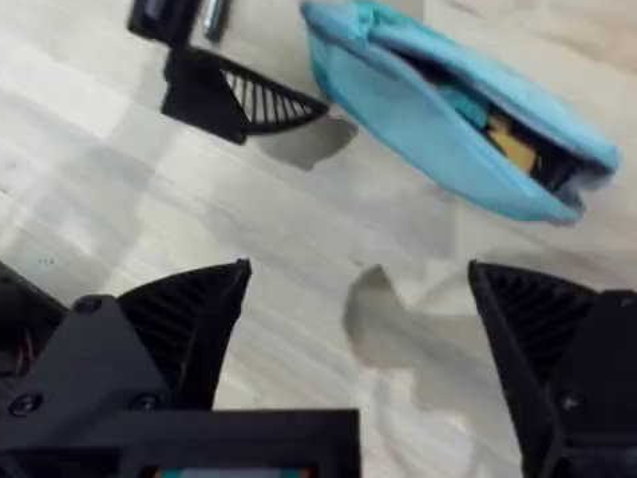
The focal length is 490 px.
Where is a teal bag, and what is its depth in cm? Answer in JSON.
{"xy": [420, 89], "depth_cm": 29.3}
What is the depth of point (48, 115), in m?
0.462
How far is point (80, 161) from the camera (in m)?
0.452
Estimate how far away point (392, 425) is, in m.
0.378
